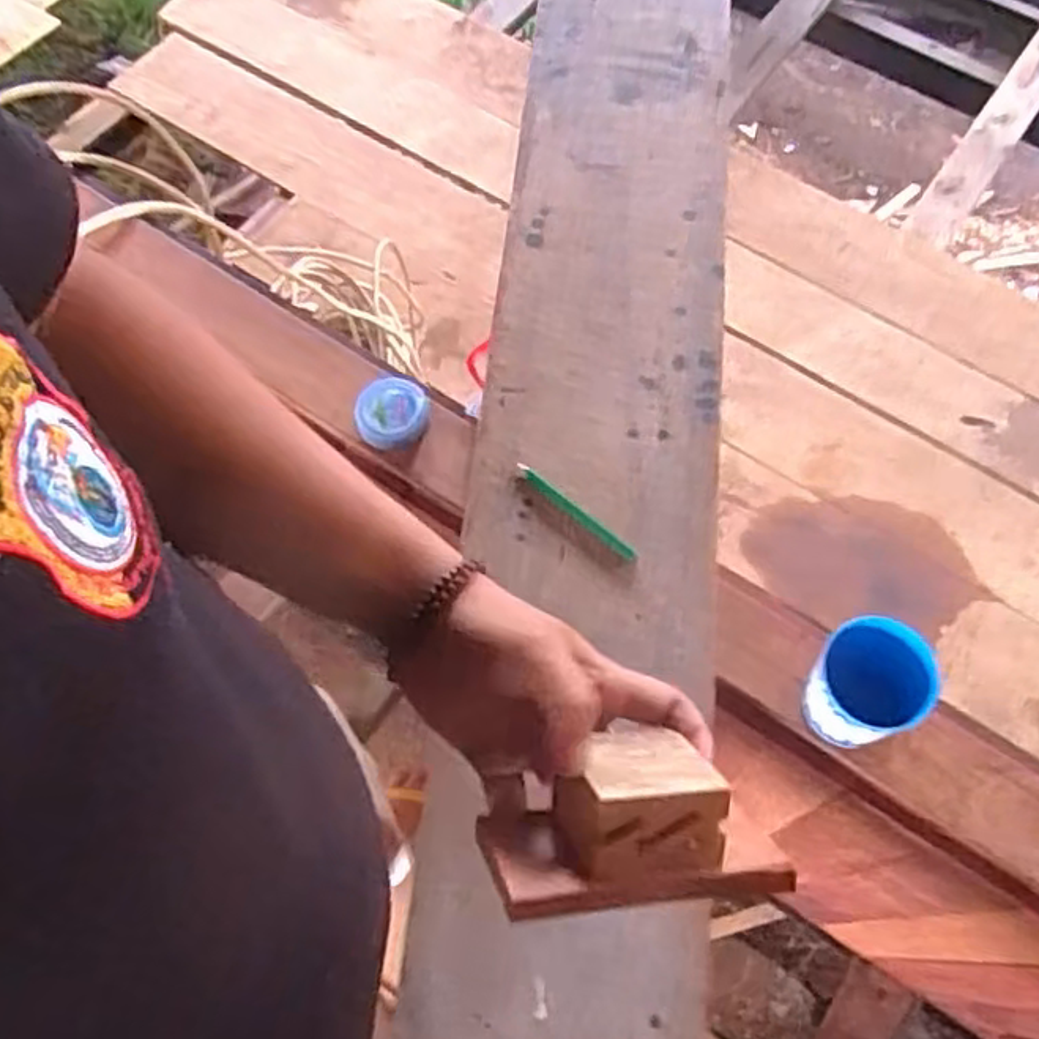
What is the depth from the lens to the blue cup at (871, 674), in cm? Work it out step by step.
Opposite edges: (803, 685), (940, 685)
Real size across the line of sight: about 9.0 cm
Size in pixels = 940 - 803 = 137 px
Focal length: about 960 px
Distance from the camera = focal length * real size / size in pixels = 960 * 9.0 / 137 = 63.1 cm
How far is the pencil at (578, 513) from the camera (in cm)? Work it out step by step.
Opposite edges: (516, 471), (634, 563)
Real size across the line of sight: about 10.9 cm
Size in pixels = sqrt((634 - 516)^2 + (563 - 471)^2) = 150 px
Distance from the camera = focal length * real size / size in pixels = 960 * 10.9 / 150 = 69.8 cm
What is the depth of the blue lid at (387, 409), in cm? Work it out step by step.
Opposite edges: (351, 414), (431, 414)
Real size across the line of sight: about 6.3 cm
Size in pixels = 431 - 351 = 80 px
Distance from the camera = focal length * real size / size in pixels = 960 * 6.3 / 80 = 75.6 cm
